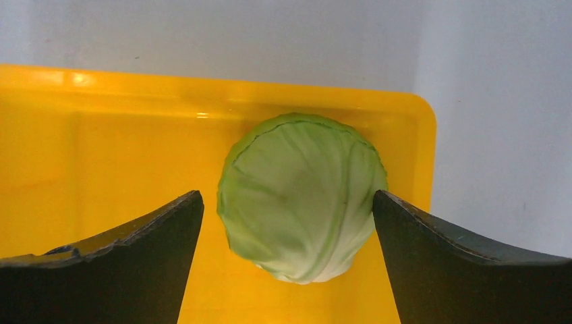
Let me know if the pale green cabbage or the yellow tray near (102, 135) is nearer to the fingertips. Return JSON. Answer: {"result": "pale green cabbage"}
